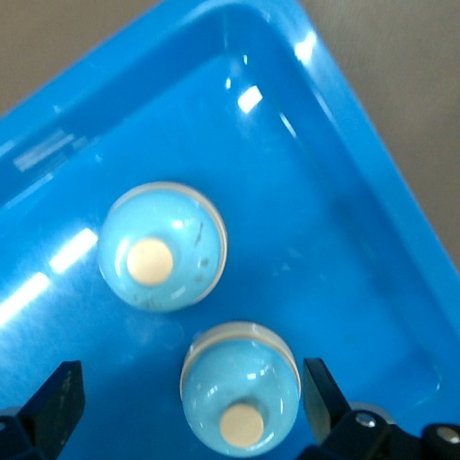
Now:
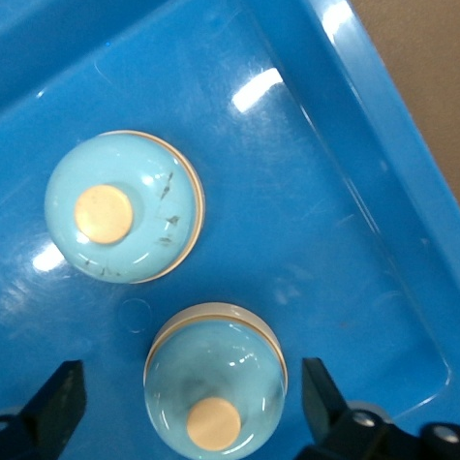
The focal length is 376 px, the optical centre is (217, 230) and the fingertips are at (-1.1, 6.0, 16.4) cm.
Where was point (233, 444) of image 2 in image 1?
[258, 441]
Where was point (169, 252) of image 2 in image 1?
[202, 286]
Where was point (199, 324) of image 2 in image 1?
[225, 343]
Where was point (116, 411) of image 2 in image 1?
[157, 415]
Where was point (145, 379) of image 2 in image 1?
[182, 388]
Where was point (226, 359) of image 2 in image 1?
[249, 372]
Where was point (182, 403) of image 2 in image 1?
[215, 408]
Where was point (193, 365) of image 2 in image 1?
[222, 377]
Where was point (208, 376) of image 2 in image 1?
[236, 386]
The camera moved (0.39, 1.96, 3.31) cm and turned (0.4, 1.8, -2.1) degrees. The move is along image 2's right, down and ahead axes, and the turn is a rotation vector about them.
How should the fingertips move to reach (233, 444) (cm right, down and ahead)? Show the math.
In image 1: (258, 441)
Lens distortion: small
Corrected for the turn = (258, 441) rotated by (-0.4, -1.8, 2.1) degrees = (238, 445)
Parallax in x = 238 - 233 = 5 px, too small to triangulate
Depth by eye ~ 14.6 cm
Right of the camera = (x - centre x) * depth / focal length = (233 - 217) * 14.6 / 376 = 0.6 cm
Down from the camera = (y - centre y) * depth / focal length = (444 - 230) * 14.6 / 376 = 8.3 cm
From the fingertips = (right, down, depth) - fingertips = (0.6, 8.3, 14.6) - (-1.1, 6.0, 16.4) = (1.7, 2.3, -1.8) cm
Would the fingertips close on that exact spot? no
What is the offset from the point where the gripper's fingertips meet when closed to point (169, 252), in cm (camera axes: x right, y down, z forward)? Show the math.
In image 1: (202, 286)
Lens distortion: small
Corrected for the turn = (202, 286) rotated by (-0.4, -1.8, 2.1) degrees = (188, 288)
Parallax in y = 288 - 252 = 36 px
Pixels from centre = 288 - 230 = 58 px
Depth = (focal length * move down - pixels from centre * move ahead) / parallax = (376 * 1.96 - 58 * 3.31) / 36 = (736.96 - 191.98) / 36 = 544.98 / 36 = 15.1 cm
Right of the camera = (x - centre x) * depth / focal length = (169 - 217) * 15.1 / 376 = -1.9 cm
Down from the camera = (y - centre y) * depth / focal length = (252 - 230) * 15.1 / 376 = 0.9 cm
From the fingertips = (right, down, depth) - fingertips = (-1.9, 0.9, 15.1) - (-1.1, 6.0, 16.4) = (-0.8, -5.1, -1.3) cm
Would the fingertips close on that exact spot? no
